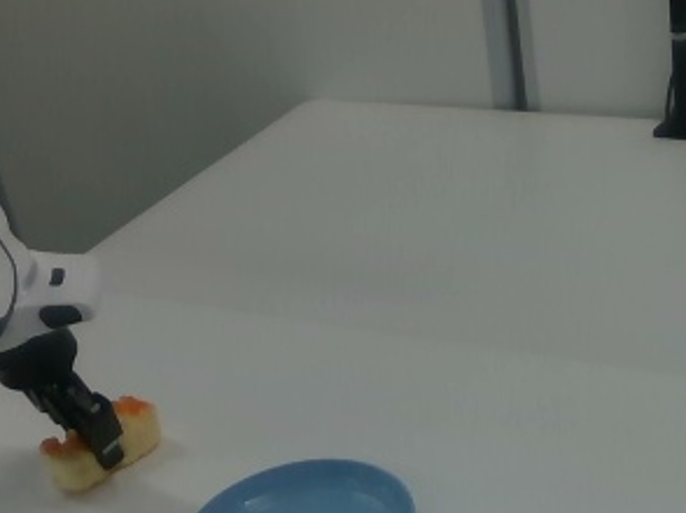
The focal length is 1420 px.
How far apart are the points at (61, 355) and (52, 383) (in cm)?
2.6
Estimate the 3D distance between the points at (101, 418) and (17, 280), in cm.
15.2
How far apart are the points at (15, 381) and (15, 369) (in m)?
0.01
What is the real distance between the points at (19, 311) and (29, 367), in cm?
6.6
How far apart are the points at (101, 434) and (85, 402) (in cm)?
4.8
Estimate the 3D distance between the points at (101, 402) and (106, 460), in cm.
9.7
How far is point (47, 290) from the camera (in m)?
1.17
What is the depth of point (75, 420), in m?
1.28
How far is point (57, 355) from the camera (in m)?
1.23
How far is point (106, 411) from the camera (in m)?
1.25
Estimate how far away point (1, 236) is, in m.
1.14
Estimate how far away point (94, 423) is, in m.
1.25
